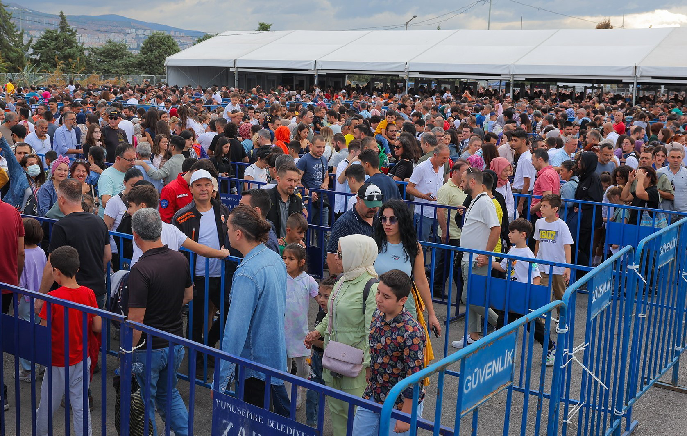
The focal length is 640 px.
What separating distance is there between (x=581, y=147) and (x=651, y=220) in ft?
17.9

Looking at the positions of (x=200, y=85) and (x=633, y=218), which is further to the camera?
(x=200, y=85)

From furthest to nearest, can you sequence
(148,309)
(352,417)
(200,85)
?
(200,85) > (148,309) > (352,417)

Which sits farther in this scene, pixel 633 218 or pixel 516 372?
pixel 633 218

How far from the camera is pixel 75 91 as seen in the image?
75.5 feet

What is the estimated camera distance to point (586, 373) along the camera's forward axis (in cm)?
416

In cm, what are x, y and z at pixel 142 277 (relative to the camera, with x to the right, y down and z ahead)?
(-132, 39, 421)

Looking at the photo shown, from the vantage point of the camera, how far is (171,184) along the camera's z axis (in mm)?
6449

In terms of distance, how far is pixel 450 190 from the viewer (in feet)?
25.8

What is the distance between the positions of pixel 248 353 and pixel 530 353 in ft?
5.75

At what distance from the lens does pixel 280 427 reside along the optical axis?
2.76 meters

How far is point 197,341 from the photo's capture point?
18.9 feet

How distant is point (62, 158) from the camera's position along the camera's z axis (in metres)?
7.56

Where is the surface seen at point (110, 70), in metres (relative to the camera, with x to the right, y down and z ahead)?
(-26.73, -16.86, 73.50)

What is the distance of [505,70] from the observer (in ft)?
95.0

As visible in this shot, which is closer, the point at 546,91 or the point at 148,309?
the point at 148,309

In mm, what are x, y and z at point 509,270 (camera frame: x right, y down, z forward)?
(1452, 458, 5594)

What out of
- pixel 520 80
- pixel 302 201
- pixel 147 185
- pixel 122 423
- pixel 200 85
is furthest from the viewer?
pixel 200 85

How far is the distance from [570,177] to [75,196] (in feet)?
22.1

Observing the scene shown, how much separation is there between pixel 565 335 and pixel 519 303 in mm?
1643

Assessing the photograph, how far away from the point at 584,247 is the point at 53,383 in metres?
7.08

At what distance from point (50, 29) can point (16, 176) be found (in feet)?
243

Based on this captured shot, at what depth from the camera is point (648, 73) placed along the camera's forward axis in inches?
1009
